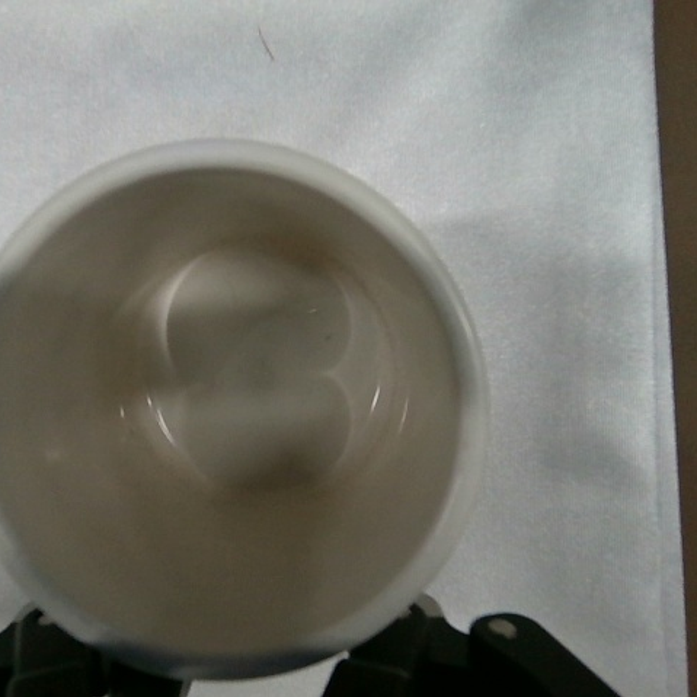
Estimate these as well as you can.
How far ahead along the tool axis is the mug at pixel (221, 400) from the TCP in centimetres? Along the gripper's pointing direction, the mug at pixel (221, 400) lies ahead of the fingertips by 0.7 centimetres.
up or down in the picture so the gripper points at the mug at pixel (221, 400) To face the mug at pixel (221, 400) head-on, the arm should shift in its camera frame up.
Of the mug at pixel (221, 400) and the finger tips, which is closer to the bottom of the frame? The finger tips are nearer the bottom of the frame than the mug at pixel (221, 400).
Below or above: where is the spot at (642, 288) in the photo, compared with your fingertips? The spot at (642, 288) appears above the fingertips in the photo.
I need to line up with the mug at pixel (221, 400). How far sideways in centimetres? Taken left-right from the claw, the mug at pixel (221, 400) is located 0.5 centimetres to the left.
